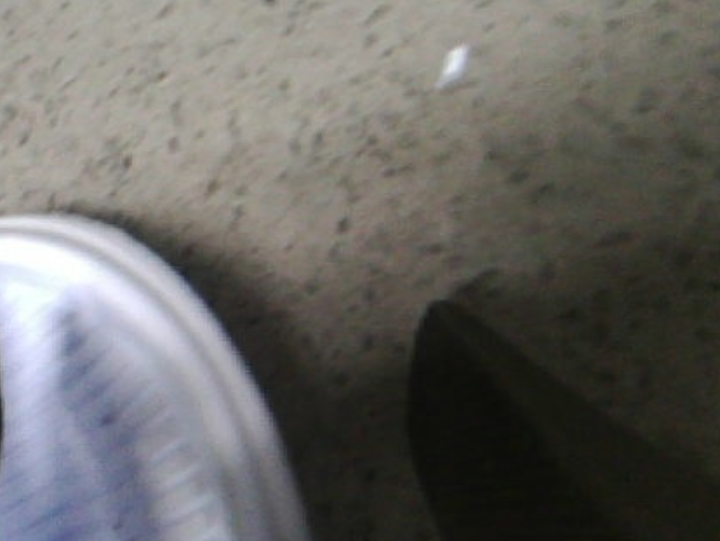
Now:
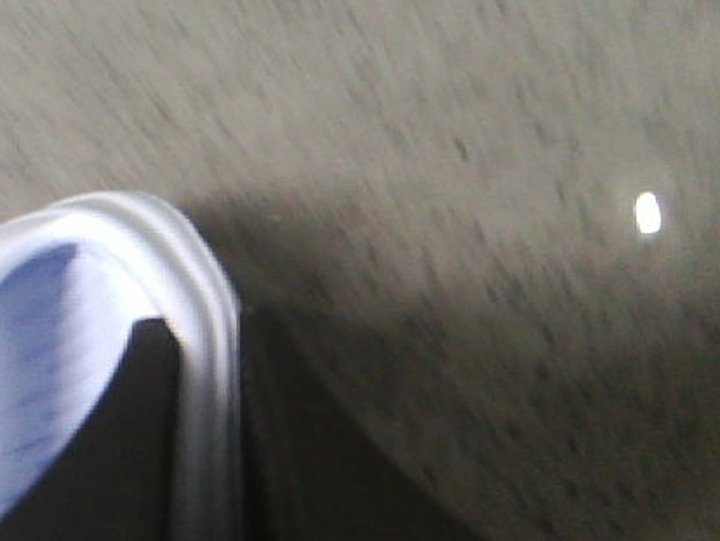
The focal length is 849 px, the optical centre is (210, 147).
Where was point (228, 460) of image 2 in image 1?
on the gripper
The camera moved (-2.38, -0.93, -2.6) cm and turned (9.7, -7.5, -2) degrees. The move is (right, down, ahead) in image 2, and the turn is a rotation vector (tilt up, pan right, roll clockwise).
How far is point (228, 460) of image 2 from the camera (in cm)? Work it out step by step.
Same point in image 1: it moves with the camera, so can't triangulate
Depth ≈ 9.3 cm
